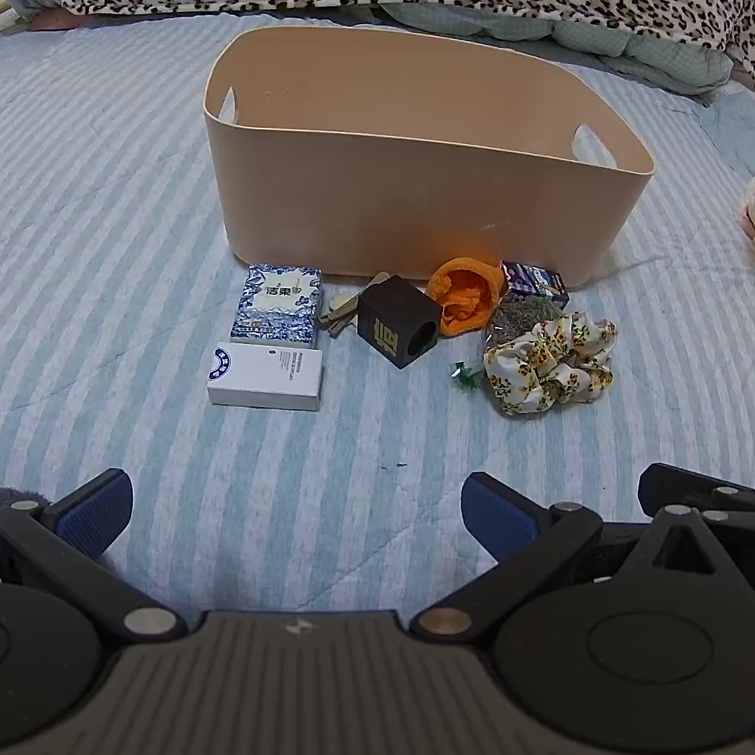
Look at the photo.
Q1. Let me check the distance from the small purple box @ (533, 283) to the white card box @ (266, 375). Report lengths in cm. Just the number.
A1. 18.0

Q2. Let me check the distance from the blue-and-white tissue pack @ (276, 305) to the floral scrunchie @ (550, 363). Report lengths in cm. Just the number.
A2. 15.9

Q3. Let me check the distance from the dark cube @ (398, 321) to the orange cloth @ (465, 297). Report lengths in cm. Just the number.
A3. 5.9

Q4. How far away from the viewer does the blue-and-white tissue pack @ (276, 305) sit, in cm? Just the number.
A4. 29.2

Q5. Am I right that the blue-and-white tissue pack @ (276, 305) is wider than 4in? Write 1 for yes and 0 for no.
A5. 0

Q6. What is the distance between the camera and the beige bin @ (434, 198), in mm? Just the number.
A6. 266

